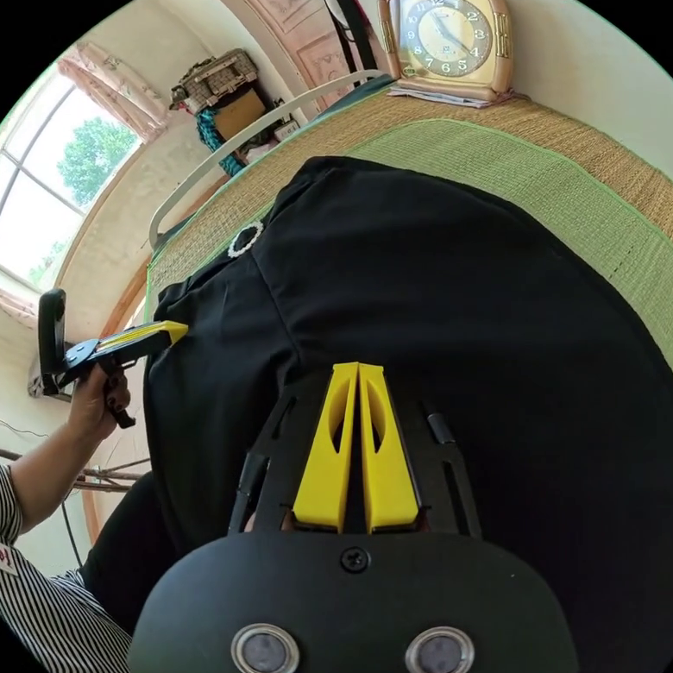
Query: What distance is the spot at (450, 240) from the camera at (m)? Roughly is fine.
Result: It's roughly 0.17 m from the lens.
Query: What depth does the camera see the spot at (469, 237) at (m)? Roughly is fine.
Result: Estimated at 0.17 m.
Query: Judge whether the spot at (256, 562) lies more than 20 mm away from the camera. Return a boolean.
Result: true
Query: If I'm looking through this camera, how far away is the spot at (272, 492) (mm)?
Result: It's about 59 mm away.
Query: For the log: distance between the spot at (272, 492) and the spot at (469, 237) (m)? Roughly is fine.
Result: Roughly 0.20 m in a straight line.
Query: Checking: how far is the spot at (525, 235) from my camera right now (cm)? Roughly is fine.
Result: I'd say 14 cm.
